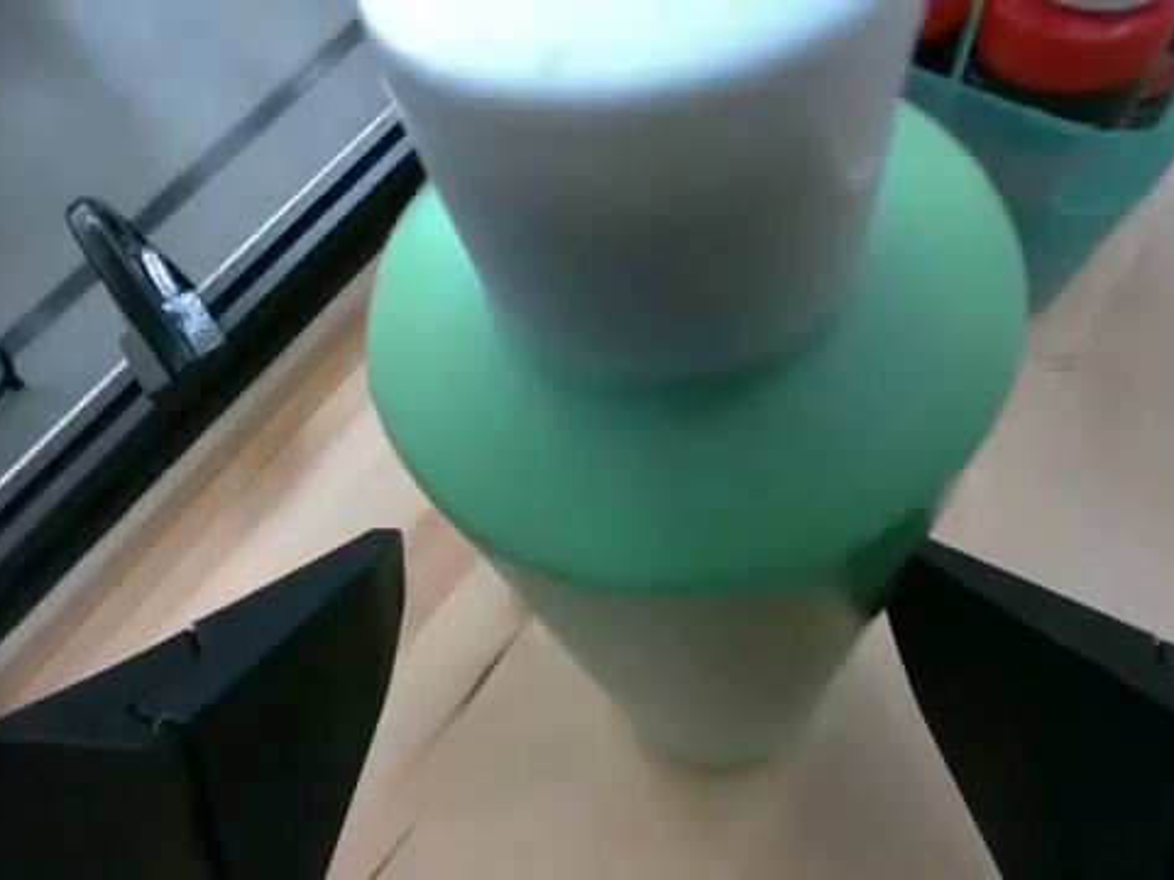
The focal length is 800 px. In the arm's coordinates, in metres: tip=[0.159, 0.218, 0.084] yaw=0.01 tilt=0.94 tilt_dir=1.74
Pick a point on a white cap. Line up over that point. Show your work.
White cap: pixel (651, 184)
Where the gripper would land: (650, 584)
Error right in the image ≈ 0.011 m
Error up in the image ≈ -0.008 m, after correcting for the viewing angle (in raw pixels, the point is above the landing spot)
Image right, in the arm's axes = (cos(yaw), sin(yaw)) = (cos(0.01), sin(0.01)) = (1.000, 0.010)
Image up, in the arm's axes = (-sin(yaw), cos(yaw)) = (-0.010, 1.000)
Move = error right * image right + error up * image up = 0.011 * (1.000, 0.010) + (-0.008) * (-0.010, 1.000) = (0.011, -0.008) m
Goal = tip + move = (0.159, 0.218) + (0.011, -0.008) = (0.170, 0.210) m
Distance to move = sqrt(0.011^2 + (-0.008)^2) = 0.014 m
Lined up to begin with (within 0.02 m)? 0.014 < 0.02, so yes
